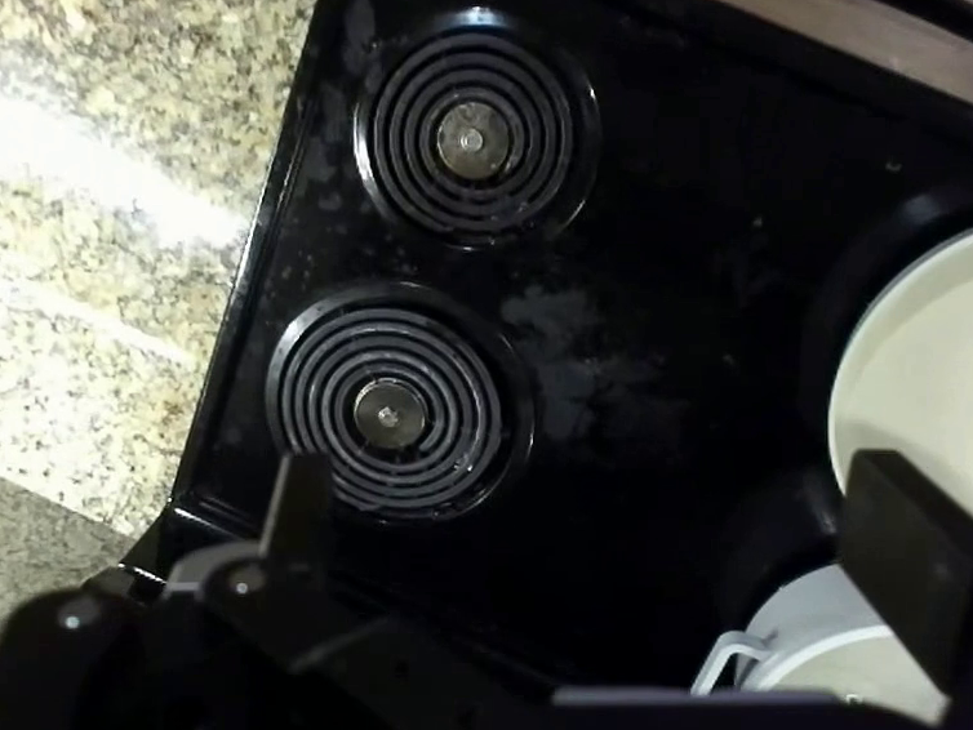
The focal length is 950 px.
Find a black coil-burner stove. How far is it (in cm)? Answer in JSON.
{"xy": [608, 191], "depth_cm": 69.8}
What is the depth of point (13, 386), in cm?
91.7
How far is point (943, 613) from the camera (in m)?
0.13
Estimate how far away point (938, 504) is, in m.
0.14
